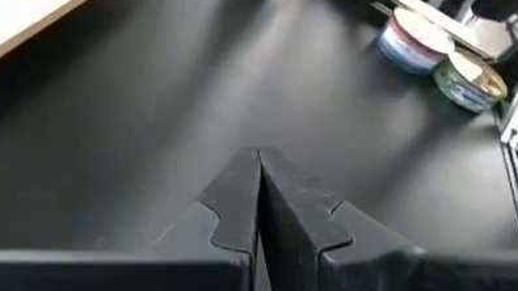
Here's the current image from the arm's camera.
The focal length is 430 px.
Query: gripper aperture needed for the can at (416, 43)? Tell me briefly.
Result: The can at (416, 43) measures 7.9 cm across.
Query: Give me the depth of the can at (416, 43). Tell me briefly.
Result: The can at (416, 43) is at a depth of 50.3 cm.
